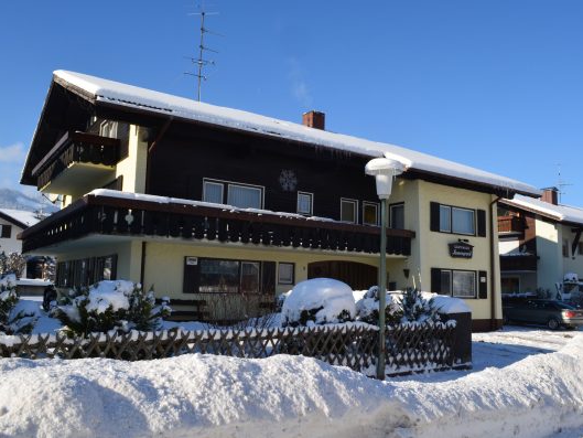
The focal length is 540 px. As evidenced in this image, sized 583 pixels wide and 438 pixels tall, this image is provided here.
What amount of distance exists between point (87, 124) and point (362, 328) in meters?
17.0

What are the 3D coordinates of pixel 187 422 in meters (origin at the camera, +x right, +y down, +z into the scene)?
(-0.84, 1.64, 4.36)

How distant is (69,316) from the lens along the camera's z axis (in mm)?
8797

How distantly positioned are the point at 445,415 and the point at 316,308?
532cm

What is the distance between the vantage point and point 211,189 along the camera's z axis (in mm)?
18340

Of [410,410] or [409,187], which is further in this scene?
[409,187]

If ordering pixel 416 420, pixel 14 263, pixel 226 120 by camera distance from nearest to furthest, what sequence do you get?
pixel 416 420 → pixel 226 120 → pixel 14 263

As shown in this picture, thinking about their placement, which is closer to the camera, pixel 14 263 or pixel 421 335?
pixel 421 335

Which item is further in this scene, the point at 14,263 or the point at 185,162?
the point at 14,263

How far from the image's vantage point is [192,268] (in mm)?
17047

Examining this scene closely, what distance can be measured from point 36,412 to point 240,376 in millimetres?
1914

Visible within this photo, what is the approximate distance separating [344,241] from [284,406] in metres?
14.3

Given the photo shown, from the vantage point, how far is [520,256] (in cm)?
3364

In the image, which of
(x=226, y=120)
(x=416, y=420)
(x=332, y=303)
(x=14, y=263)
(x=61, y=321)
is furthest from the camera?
(x=14, y=263)

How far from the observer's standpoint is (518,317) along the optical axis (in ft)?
88.8

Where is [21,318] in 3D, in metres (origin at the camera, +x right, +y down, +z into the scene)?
(-4.25, 1.56, 8.41)

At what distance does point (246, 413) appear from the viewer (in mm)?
4733

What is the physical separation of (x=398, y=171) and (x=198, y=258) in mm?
9197

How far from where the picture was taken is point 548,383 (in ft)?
25.2

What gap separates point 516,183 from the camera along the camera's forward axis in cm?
2468

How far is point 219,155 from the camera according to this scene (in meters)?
18.5

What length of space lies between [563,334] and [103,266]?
18.1 m

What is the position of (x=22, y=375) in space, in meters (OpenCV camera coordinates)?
(-2.18, 1.27, 4.33)
